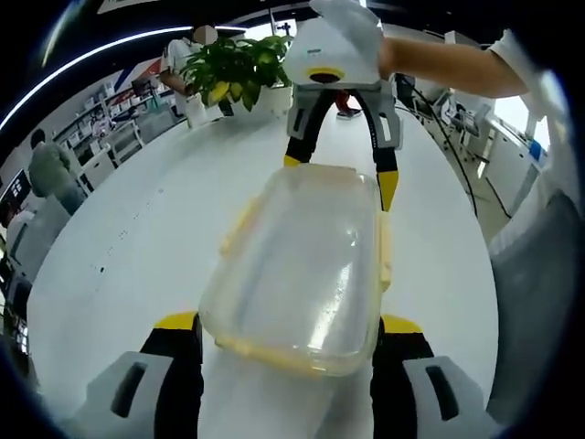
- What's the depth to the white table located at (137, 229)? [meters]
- 0.275 m.
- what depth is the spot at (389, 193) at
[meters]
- 0.165 m.
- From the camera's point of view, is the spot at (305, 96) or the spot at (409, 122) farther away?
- The spot at (409, 122).
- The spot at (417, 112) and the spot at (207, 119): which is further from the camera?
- The spot at (417, 112).
